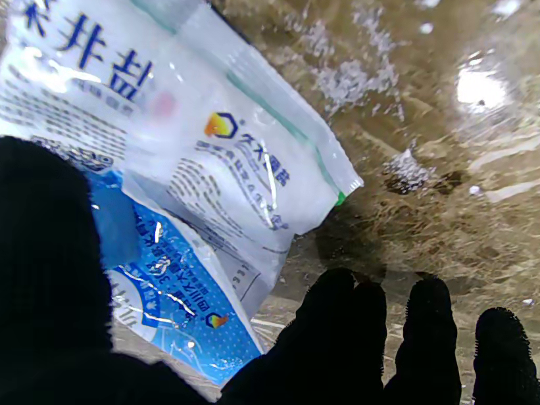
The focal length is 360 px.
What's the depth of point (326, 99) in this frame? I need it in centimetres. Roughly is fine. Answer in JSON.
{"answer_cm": 11}
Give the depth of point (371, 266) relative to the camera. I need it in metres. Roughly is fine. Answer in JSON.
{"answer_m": 0.17}
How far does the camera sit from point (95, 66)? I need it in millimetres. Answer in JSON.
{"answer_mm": 103}
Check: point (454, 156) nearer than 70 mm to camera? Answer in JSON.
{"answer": false}
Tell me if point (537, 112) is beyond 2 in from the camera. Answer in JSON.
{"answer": true}
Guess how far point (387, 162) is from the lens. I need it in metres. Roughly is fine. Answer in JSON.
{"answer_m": 0.13}
